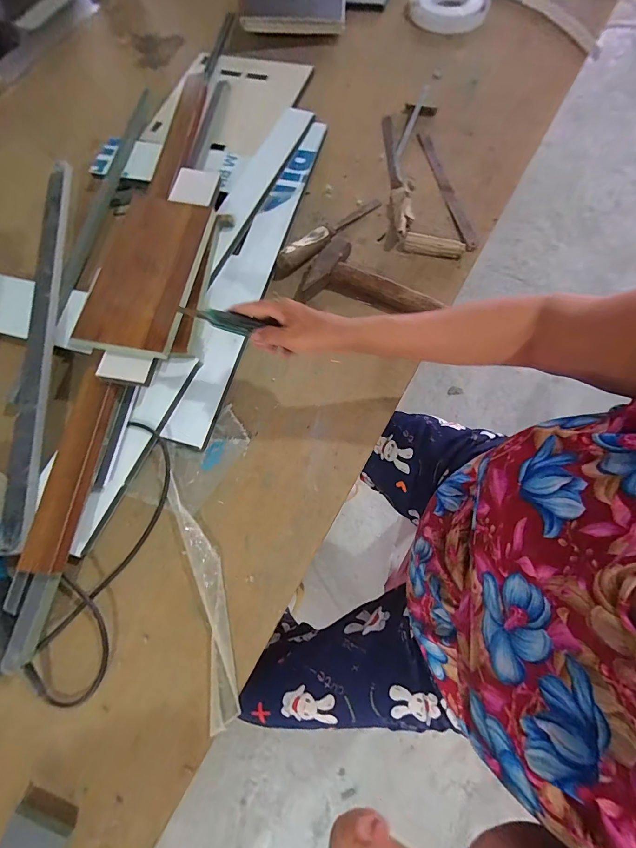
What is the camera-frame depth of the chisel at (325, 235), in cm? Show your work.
Edge pixels: (273, 280), (379, 200)
True size across the view ≈ 23.8 cm
Size in pixels = sqrt((379 - 273)^2 + (280 - 200)^2) = 133 px
Focal length ≈ 370 px
Depth = focal length * true size / size in pixels = 370 * 23.8 / 133 = 66.2 cm
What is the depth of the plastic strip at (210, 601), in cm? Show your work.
Edge pixels: (172, 474), (217, 733)
True size across the view ≈ 34.3 cm
Size in pixels = sqrt((217 - 172)^2 + (733 - 474)^2) = 263 px
Depth = focal length * true size / size in pixels = 370 * 34.3 / 263 = 48.3 cm
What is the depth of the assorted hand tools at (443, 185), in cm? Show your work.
Edge pixels: (421, 90), (473, 250)
True size across the view ≈ 31.8 cm
Size in pixels = sqrt((473 - 421)^2 + (250 - 90)^2) = 168 px
Depth = focal length * true size / size in pixels = 370 * 31.8 / 168 = 70.0 cm
